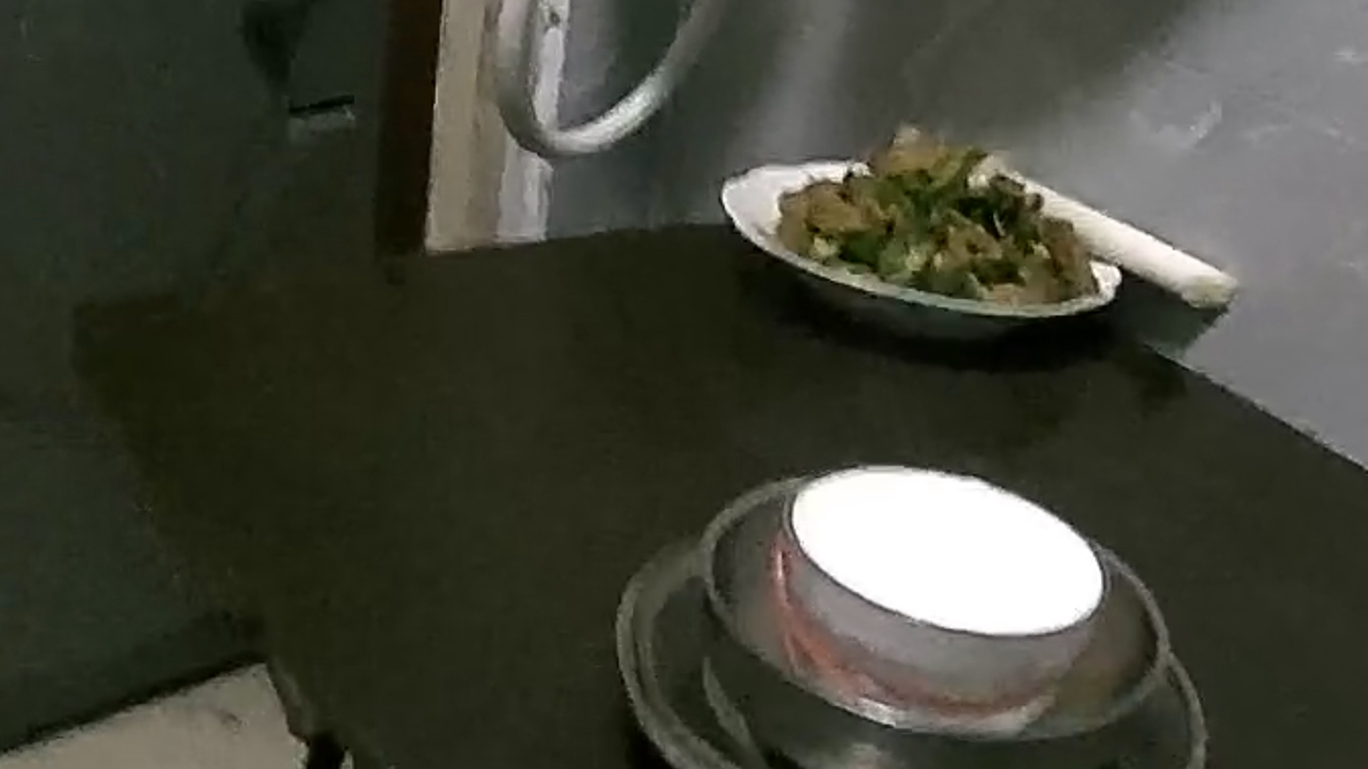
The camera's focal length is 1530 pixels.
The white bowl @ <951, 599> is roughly 8.1 centimetres across.
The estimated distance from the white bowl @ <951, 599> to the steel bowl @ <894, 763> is 4.3 centimetres.
